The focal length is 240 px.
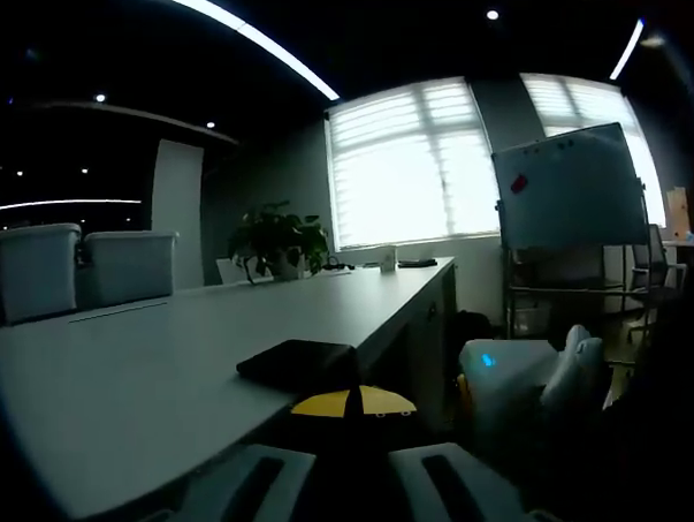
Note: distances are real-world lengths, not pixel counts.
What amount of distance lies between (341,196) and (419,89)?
1.553 metres

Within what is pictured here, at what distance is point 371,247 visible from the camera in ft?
7.932

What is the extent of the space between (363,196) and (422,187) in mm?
631

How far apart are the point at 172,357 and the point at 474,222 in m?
2.266

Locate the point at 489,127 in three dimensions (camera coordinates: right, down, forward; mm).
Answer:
(1373, -1318, 1811)

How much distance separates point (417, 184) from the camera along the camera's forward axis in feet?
7.233

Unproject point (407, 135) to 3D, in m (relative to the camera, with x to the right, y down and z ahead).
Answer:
(0.619, -1.300, 2.224)

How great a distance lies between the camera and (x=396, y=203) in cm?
231.2

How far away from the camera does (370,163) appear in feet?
7.981

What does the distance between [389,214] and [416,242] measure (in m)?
0.394

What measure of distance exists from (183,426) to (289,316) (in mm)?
209

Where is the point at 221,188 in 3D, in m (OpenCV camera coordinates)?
(-2.106, -1.230, 3.583)

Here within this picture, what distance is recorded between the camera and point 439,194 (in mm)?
2107

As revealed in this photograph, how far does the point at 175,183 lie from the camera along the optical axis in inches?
96.00

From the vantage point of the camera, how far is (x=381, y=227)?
2.392 metres

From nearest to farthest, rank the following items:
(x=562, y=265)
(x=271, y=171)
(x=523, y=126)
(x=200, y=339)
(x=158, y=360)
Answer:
(x=158, y=360), (x=200, y=339), (x=562, y=265), (x=523, y=126), (x=271, y=171)

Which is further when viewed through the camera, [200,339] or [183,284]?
[183,284]

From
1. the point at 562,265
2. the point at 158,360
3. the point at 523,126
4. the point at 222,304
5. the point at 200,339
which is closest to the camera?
the point at 158,360

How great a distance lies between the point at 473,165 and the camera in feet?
6.349

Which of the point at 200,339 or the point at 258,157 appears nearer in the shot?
the point at 200,339

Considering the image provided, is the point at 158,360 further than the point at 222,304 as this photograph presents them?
No

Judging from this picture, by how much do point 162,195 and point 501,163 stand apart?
336.9cm

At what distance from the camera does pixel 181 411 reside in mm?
74
